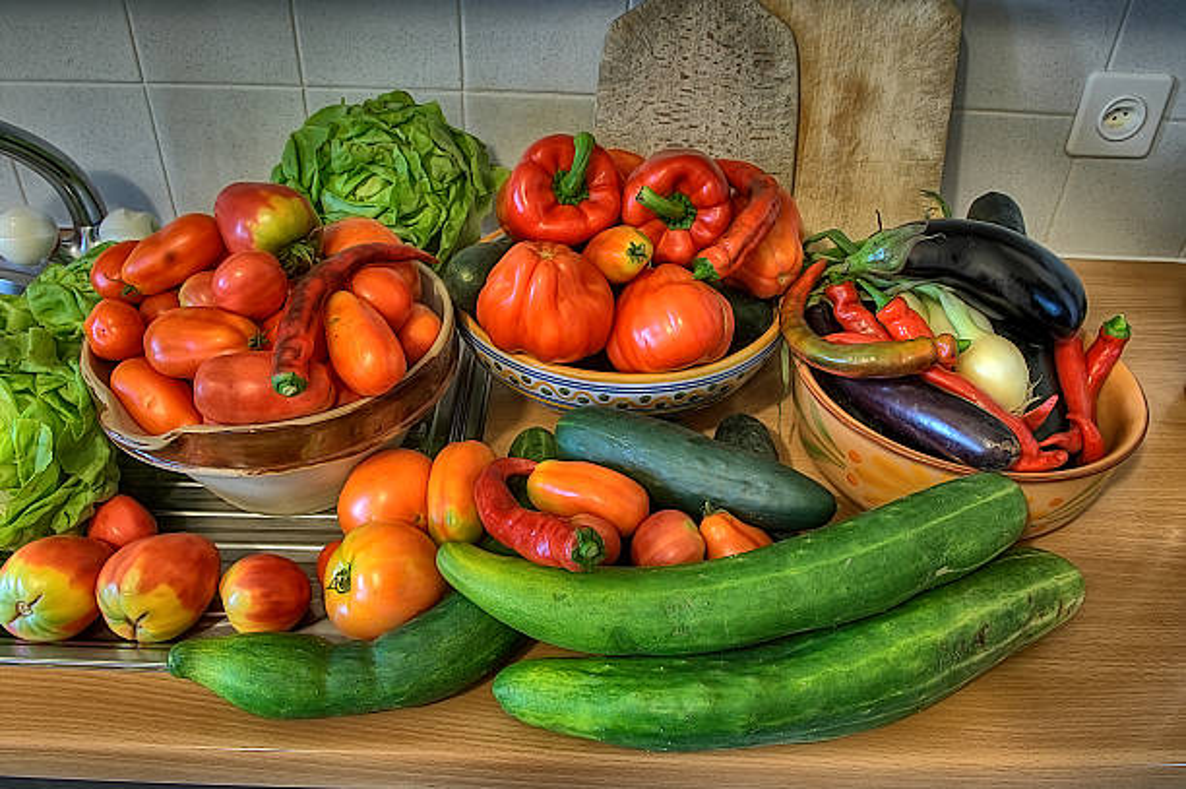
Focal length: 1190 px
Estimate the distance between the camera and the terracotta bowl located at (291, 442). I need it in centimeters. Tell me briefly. That's 77.7 cm.
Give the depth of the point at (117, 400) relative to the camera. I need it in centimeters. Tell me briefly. Estimated at 78.3 cm.
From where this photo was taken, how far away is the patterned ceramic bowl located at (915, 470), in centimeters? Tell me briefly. Roughly 79.6 cm from the viewpoint.
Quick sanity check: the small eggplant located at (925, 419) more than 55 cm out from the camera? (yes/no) yes
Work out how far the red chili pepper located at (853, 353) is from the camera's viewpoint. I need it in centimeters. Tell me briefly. Maybe 80.3 cm.
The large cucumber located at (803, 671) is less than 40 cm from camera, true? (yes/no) no
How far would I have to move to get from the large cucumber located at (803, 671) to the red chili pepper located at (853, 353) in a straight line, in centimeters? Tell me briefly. Close to 22.9 cm.
